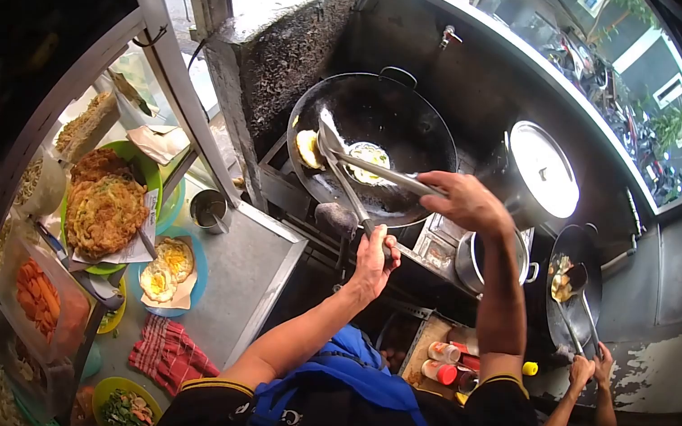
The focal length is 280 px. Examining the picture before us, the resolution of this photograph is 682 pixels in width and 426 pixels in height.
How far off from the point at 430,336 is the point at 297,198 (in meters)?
0.552

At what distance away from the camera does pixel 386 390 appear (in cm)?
28.3

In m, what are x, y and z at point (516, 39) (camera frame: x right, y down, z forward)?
(0.540, -0.525, 0.590)

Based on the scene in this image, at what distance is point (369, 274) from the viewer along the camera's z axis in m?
0.445

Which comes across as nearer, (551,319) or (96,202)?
(96,202)

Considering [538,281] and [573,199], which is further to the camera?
[538,281]

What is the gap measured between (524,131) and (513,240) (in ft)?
1.957

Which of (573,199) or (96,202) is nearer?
(96,202)

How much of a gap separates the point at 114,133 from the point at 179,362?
57.6cm

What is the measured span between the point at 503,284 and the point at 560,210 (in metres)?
0.539

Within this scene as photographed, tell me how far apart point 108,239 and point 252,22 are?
0.461 m

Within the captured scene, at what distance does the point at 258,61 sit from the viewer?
483 mm

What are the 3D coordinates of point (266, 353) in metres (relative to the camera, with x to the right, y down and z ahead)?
(-0.111, 0.211, 0.367)

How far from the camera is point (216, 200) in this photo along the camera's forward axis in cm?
63.2

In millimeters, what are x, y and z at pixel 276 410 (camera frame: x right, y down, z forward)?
(-63, 200, 222)

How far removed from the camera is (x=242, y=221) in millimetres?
660

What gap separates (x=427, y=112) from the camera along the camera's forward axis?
787 mm

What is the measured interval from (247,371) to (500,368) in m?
0.350

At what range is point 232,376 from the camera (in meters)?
0.326

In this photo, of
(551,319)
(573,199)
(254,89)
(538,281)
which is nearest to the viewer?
(254,89)

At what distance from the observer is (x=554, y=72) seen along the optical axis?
22.83 inches

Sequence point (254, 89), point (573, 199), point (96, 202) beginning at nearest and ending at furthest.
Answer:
1. point (96, 202)
2. point (254, 89)
3. point (573, 199)

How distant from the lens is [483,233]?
315 mm
